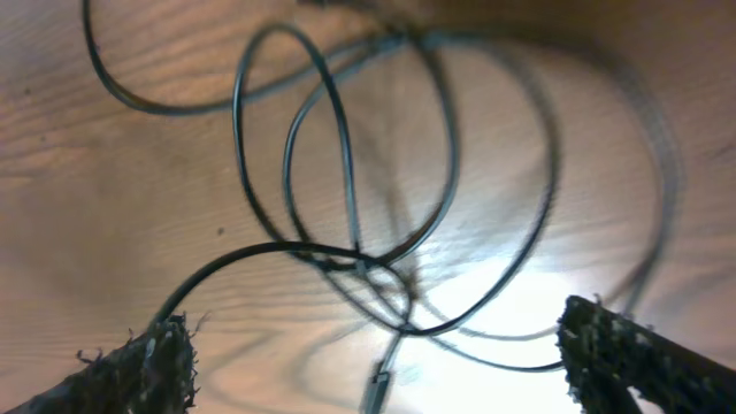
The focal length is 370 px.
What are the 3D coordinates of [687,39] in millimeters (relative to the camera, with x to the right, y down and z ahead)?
(150, -77, 172)

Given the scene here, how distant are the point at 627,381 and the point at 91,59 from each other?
1.213 feet

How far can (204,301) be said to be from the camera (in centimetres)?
30.4

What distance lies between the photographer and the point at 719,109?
0.568 ft

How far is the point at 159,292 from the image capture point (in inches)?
12.53

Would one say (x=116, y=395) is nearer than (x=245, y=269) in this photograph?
Yes

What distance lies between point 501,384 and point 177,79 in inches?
11.94

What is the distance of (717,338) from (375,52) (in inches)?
9.41

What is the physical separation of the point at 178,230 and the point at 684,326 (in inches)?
13.23

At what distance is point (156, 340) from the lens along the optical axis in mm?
82

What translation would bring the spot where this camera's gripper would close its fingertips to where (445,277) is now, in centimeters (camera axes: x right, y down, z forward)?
(5.1, 1.0, 13.9)

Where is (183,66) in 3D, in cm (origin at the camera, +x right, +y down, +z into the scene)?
(-12.8, -9.9, 26.2)

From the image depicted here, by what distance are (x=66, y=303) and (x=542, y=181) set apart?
1.427ft

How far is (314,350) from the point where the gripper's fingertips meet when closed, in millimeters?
201

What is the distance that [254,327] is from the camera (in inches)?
11.50

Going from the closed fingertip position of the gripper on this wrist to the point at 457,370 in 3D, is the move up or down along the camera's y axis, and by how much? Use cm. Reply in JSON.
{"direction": "down", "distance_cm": 7.4}

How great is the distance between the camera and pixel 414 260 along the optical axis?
0.780 feet

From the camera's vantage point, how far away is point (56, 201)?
336 millimetres

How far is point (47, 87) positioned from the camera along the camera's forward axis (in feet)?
1.016

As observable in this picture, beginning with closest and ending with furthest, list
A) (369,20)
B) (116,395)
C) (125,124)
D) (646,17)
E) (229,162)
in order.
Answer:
(116,395) → (646,17) → (369,20) → (229,162) → (125,124)

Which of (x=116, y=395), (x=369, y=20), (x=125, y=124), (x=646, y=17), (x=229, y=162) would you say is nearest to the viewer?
(x=116, y=395)

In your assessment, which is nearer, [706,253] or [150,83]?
[706,253]

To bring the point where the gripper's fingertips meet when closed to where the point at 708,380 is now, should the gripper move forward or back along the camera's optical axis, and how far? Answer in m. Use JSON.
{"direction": "back", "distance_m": 0.041}

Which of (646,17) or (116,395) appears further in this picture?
(646,17)

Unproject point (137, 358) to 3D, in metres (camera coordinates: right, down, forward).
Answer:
(-0.047, 0.031, 0.076)

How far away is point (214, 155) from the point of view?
0.270 meters

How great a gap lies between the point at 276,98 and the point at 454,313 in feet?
0.592
